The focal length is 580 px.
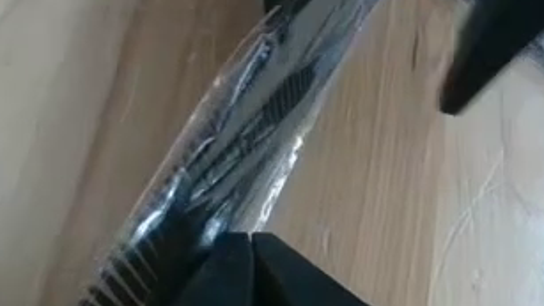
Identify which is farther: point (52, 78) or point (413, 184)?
point (413, 184)

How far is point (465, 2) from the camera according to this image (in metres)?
0.124

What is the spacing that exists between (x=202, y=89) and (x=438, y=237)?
5.1 cm

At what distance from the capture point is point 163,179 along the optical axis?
0.298 feet

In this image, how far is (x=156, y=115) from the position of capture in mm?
93

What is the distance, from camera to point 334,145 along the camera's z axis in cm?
10.5

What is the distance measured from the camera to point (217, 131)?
9.6 centimetres

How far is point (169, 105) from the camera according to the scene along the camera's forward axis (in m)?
0.094

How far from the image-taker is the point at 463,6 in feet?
0.405

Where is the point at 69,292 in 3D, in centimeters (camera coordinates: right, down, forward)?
(-3.0, 2.1, 8.2)

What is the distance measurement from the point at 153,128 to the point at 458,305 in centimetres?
6.4

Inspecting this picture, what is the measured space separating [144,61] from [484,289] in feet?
0.246

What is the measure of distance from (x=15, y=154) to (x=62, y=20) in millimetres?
24

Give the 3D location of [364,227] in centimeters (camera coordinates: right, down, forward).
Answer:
(1.6, 1.3, 10.3)

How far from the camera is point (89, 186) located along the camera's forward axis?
8.6 centimetres

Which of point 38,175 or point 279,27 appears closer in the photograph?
point 38,175
